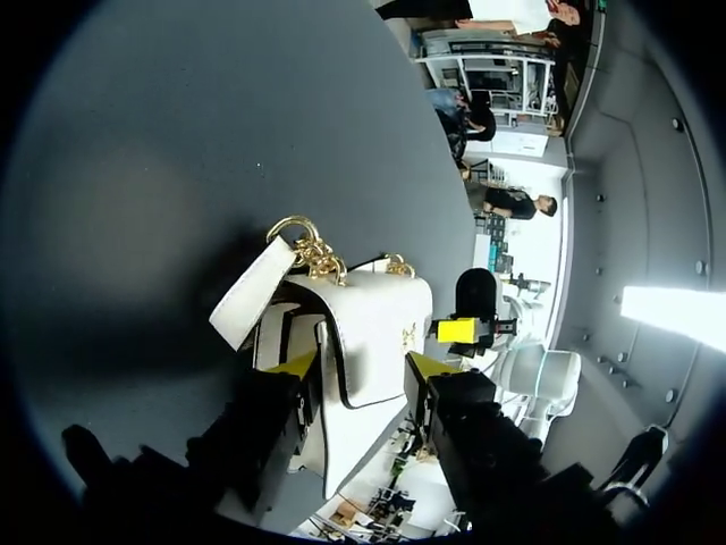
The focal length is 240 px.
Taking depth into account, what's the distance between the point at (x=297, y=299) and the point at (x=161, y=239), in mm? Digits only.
73
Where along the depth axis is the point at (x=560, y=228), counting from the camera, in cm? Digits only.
419.5
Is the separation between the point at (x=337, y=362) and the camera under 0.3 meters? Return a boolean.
true
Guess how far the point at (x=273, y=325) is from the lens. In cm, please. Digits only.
11.3
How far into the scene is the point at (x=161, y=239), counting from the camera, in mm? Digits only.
76
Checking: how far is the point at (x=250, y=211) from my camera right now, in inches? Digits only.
4.6
